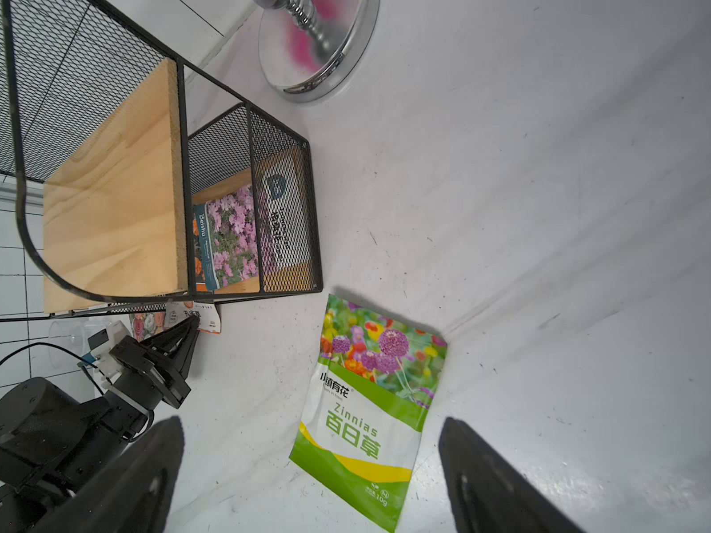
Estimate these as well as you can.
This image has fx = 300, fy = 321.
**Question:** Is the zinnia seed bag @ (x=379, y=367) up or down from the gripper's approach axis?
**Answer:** down

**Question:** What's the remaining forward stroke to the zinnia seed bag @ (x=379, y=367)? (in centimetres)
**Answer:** approx. 14.8 cm

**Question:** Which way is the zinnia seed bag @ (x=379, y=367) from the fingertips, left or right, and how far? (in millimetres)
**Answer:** right by 61 mm

